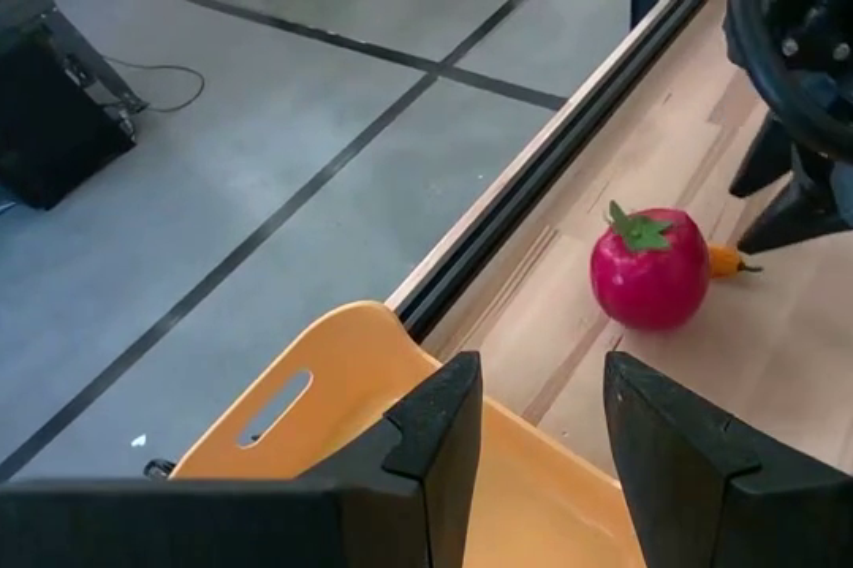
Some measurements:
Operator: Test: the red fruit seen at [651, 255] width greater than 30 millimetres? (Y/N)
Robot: Y
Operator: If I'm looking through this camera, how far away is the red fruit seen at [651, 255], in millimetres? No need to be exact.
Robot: 263 millimetres
